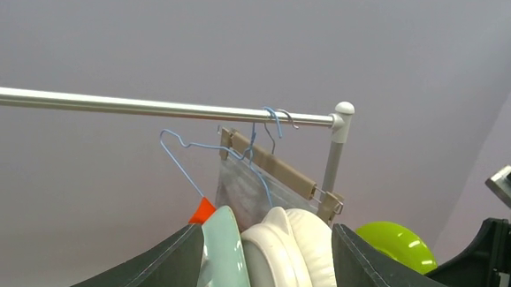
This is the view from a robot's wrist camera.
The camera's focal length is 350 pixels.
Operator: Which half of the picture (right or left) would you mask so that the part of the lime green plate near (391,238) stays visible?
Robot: Left.
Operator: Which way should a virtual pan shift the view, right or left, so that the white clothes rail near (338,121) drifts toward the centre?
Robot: Right.
